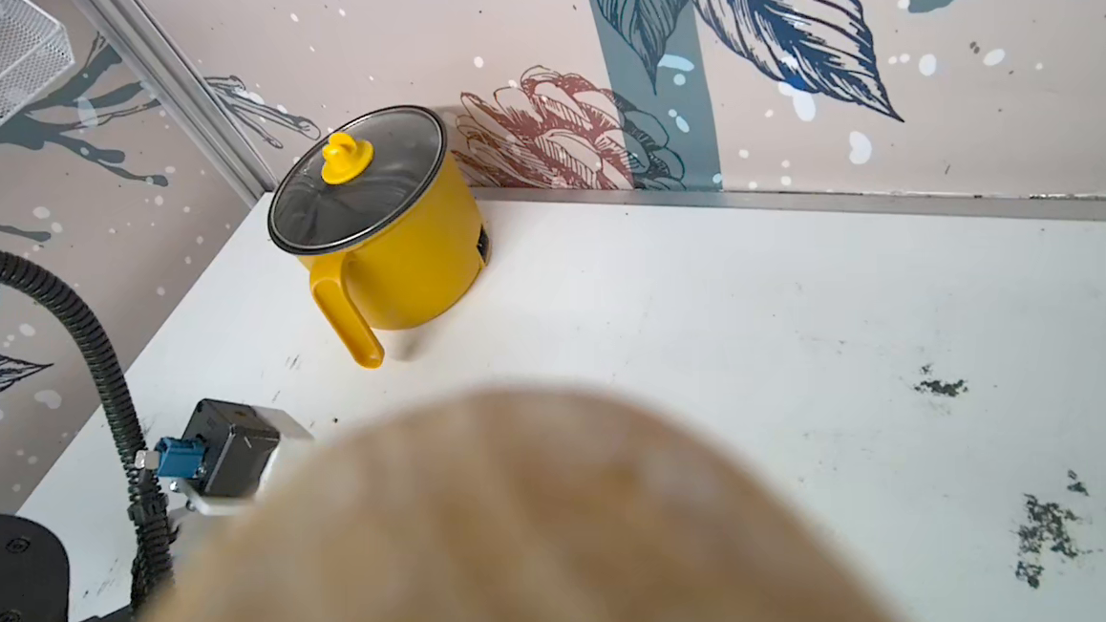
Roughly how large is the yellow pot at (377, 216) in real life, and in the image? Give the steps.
Physical span ≈ 14.9 cm
Edge pixels: (310, 280), (461, 176)
Span in the image = sqrt((461 - 310)^2 + (280 - 176)^2) = 183 px
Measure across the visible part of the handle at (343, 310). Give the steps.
Physical span ≈ 9.4 cm
Edge pixels: (324, 254), (362, 365)
Span in the image = sqrt((362 - 324)^2 + (365 - 254)^2) = 117 px
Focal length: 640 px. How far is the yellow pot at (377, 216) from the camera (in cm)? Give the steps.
Distance = focal length * physical span / span in the image = 640 * 14.9 / 183 = 52.1 cm
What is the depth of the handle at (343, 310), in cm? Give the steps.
Distance = focal length * physical span / span in the image = 640 * 9.4 / 117 = 51.4 cm
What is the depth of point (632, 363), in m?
0.49
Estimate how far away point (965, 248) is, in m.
0.46
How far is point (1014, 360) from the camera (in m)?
0.40
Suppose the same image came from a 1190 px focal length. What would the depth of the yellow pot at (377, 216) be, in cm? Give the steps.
Distance = focal length * physical span / span in the image = 1190 * 14.9 / 183 = 96.9 cm
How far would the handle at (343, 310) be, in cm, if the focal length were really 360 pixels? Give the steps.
Distance = focal length * physical span / span in the image = 360 * 9.4 / 117 = 28.9 cm
